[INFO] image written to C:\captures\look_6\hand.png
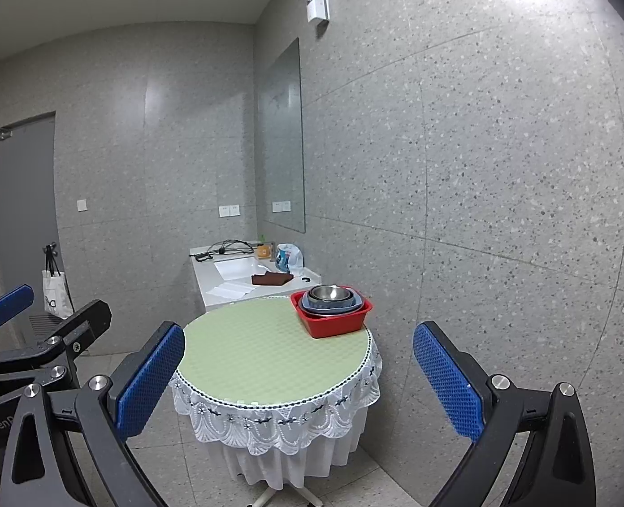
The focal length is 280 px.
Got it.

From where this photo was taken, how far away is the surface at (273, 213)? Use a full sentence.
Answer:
Along the camera's viewing axis, the surface at (273, 213) is 193.9 cm out.
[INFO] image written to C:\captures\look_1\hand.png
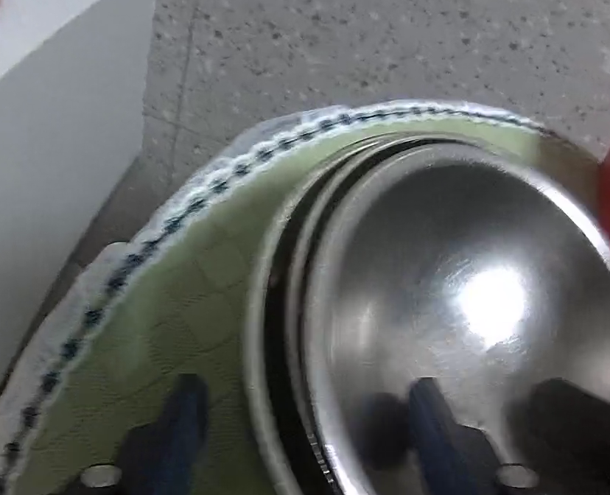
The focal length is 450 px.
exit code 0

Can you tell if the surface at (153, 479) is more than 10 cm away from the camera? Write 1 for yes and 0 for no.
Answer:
0
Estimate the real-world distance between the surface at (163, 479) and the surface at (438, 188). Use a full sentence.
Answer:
A string stretched from the surface at (163, 479) to the surface at (438, 188) would measure 10.9 cm.
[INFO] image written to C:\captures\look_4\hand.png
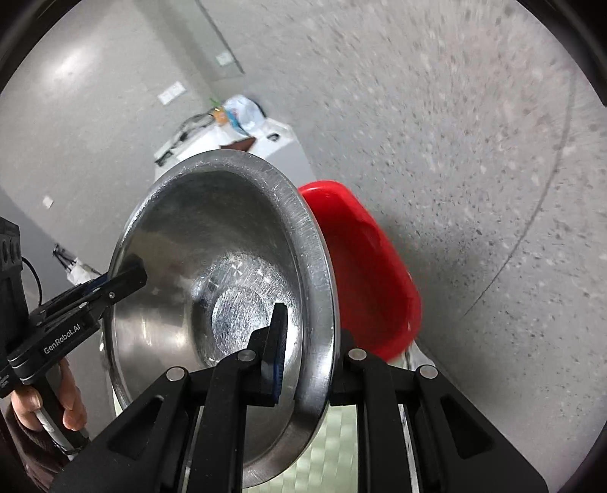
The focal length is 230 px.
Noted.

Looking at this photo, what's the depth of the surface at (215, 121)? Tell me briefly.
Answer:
The depth of the surface at (215, 121) is 119.1 cm.
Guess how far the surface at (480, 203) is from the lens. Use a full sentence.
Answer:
The distance from the camera to the surface at (480, 203) is 23.0 cm.
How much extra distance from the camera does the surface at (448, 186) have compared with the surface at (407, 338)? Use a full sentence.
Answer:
How much farther the surface at (448, 186) is than the surface at (407, 338) from the camera: 11.8 cm.
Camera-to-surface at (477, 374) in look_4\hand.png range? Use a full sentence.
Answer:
The picture puts the surface at (477, 374) in look_4\hand.png at a depth of 50.4 cm.
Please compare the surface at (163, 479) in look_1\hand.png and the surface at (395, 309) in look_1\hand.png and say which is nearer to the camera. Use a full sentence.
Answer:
Of the surface at (163, 479) in look_1\hand.png and the surface at (395, 309) in look_1\hand.png, nearest the camera position is the surface at (163, 479) in look_1\hand.png.
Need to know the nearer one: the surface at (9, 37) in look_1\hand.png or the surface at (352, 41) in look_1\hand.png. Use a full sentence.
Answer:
Of the surface at (9, 37) in look_1\hand.png and the surface at (352, 41) in look_1\hand.png, the lower depth value goes to the surface at (9, 37) in look_1\hand.png.
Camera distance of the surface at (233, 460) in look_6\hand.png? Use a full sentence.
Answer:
From the look of it, the surface at (233, 460) in look_6\hand.png is 57.3 cm from the camera.
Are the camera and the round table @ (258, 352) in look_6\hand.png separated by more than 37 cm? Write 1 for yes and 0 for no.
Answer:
1
